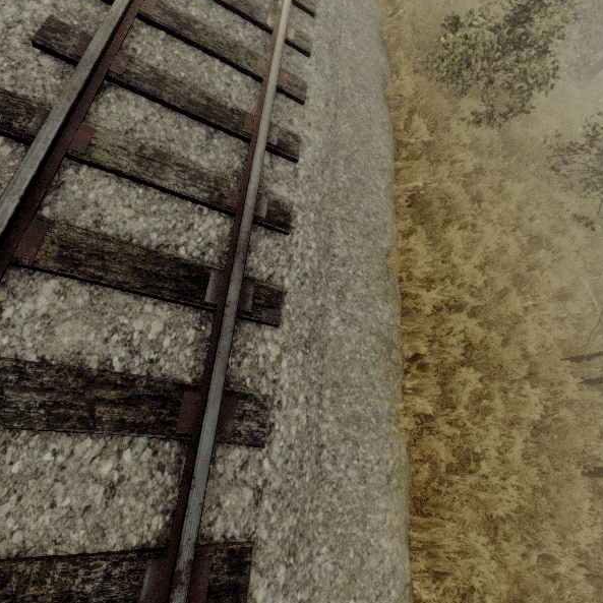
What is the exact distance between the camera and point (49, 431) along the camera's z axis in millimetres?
2027

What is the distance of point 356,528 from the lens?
2.79m

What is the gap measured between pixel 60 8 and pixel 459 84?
25.1 ft

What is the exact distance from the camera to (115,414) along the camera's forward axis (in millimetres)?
2155

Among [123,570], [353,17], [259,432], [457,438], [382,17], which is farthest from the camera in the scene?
[382,17]

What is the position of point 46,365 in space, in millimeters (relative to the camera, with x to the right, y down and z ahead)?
(-1616, 405, 2084)

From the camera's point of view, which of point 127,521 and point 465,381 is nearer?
point 127,521

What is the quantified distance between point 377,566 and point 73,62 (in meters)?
5.13

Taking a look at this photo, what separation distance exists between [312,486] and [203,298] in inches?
71.2

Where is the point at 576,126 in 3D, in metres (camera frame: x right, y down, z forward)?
(8.10, -5.16, 9.48)

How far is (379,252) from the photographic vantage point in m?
4.09

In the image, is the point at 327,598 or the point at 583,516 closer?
the point at 327,598

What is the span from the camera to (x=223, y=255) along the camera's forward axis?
2.94 meters

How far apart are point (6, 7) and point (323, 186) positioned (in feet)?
10.7

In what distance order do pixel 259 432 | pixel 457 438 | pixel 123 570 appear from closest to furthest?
pixel 123 570 → pixel 259 432 → pixel 457 438

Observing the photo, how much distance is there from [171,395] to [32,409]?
2.56 ft

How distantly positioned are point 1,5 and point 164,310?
309cm

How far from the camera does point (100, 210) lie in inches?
102

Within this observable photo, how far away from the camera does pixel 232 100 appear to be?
3.63m

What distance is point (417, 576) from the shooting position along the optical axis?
3.19 metres

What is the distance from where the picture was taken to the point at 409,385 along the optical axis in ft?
11.9

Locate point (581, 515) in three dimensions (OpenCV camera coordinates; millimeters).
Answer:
(3753, 2865, 4320)

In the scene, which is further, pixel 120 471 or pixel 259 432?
pixel 259 432
